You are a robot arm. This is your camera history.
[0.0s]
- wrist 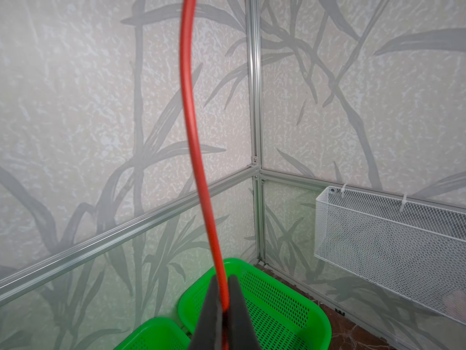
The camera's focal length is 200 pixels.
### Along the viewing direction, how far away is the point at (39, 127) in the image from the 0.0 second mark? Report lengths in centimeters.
31.9cm

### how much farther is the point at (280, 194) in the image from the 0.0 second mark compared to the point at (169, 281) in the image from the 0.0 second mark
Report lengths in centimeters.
17.2cm

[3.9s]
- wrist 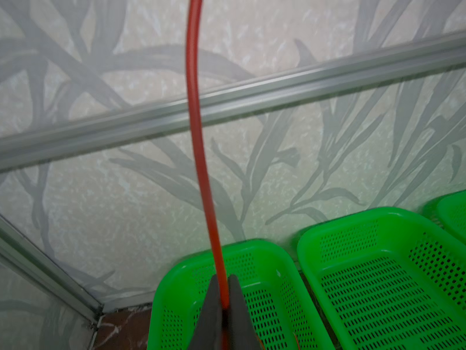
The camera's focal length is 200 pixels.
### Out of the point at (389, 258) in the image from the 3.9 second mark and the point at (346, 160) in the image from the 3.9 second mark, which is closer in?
The point at (346, 160) in the image from the 3.9 second mark

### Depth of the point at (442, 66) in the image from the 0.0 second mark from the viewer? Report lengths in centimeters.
39.8cm

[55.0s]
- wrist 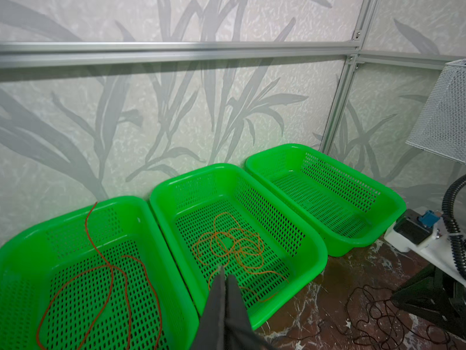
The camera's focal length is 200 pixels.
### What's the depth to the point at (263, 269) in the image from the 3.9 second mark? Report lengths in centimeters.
42.4cm

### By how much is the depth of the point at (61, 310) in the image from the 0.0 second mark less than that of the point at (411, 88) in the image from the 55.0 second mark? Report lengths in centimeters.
19.5cm

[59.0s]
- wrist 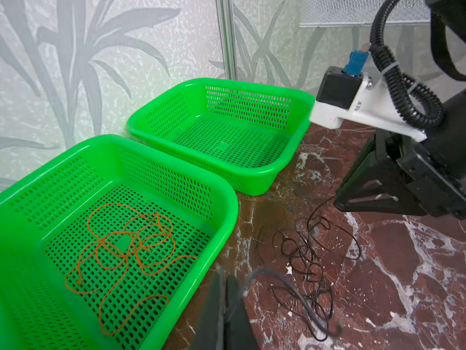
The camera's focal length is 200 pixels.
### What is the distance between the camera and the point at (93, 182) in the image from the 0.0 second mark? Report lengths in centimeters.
39.2cm

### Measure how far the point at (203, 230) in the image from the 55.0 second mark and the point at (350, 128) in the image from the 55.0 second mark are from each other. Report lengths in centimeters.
64.4cm

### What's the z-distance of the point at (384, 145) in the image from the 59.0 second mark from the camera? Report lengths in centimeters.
18.9cm

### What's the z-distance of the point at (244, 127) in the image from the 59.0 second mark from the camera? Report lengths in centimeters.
52.6cm

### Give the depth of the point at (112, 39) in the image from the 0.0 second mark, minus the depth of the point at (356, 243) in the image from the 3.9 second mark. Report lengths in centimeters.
-6.9cm

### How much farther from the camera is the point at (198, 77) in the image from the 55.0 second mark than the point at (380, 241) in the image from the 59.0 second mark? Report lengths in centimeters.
15.4cm

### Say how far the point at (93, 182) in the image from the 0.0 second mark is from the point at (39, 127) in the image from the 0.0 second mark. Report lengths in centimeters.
12.2cm

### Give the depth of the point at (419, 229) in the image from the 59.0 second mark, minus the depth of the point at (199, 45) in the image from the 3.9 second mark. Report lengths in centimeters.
7.1cm

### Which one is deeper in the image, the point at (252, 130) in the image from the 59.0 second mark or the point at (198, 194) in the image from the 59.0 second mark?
The point at (252, 130) in the image from the 59.0 second mark

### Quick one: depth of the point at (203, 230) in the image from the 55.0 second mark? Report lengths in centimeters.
51.2cm

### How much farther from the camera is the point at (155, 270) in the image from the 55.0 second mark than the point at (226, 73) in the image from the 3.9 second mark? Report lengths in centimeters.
13.0cm

